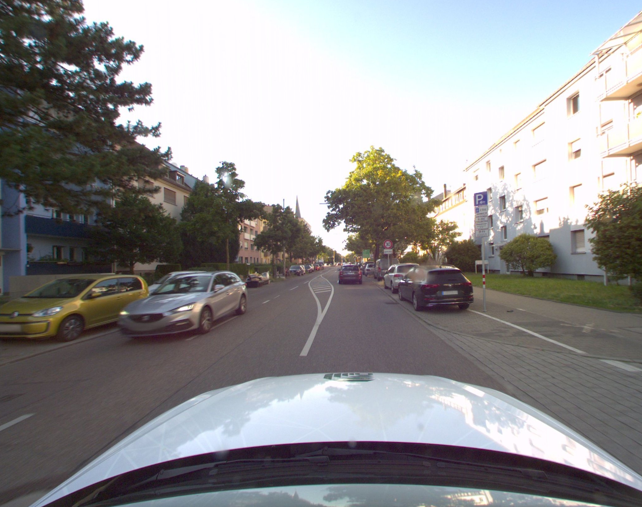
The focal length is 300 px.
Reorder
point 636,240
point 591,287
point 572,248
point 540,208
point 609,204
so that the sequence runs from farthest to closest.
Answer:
point 540,208, point 572,248, point 591,287, point 609,204, point 636,240

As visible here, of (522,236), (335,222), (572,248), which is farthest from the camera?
(335,222)

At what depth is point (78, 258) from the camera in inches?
918

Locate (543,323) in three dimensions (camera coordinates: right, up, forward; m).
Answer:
(5.21, -1.62, 6.58)

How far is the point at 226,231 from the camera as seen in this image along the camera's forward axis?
16.7 metres

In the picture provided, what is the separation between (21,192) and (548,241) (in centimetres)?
2766

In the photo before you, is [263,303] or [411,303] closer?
[411,303]

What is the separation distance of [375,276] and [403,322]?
819 inches

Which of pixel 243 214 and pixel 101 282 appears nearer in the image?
pixel 101 282

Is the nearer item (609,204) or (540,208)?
(609,204)

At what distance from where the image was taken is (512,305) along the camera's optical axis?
9482 millimetres

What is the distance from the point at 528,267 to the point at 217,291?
19211mm

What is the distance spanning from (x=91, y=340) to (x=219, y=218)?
34.7 ft

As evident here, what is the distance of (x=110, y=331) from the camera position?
8384 millimetres

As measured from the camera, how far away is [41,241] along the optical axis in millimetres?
20643

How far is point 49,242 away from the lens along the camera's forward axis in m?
21.2

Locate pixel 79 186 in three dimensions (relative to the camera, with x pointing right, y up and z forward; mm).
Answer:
(-7763, 2123, 10441)

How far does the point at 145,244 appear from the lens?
21.1 m

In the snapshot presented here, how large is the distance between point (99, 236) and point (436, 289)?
2238 cm

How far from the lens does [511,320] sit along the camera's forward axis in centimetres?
713

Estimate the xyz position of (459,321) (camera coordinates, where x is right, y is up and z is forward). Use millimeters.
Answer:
(3623, -1733, 7498)

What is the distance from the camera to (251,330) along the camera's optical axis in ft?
23.3

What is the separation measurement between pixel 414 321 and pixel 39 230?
22761 millimetres
